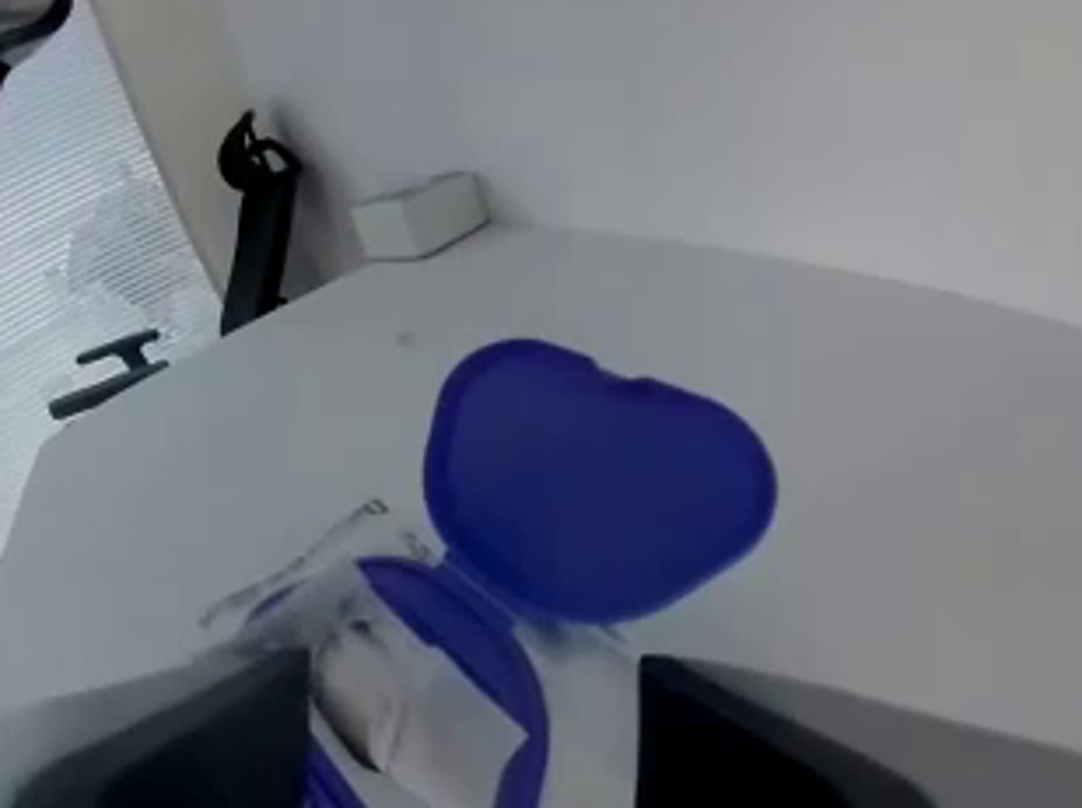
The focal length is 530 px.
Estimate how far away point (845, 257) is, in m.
0.32
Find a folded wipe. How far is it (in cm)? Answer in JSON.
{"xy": [386, 704], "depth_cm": 12.4}
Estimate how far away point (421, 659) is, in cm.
13.0
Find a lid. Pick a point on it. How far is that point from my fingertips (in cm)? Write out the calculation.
Where the fingertips would meet: at (437, 649), depth ≈ 10.7 cm
Lid: at (600, 477), depth ≈ 14.1 cm
Ahead = object depth - fingertip depth = 14.1 - 10.7 = 3.4 cm
Right of the fingertips ≈ 4.3 cm
Down from the fingertips ≈ -3.2 cm
Distance = sqrt(ahead^2 + right^2 + down^2) = sqrt(3.4^2 + 4.3^2 + (-3.2)^2) = 6.3 cm
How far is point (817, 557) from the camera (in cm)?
16.9
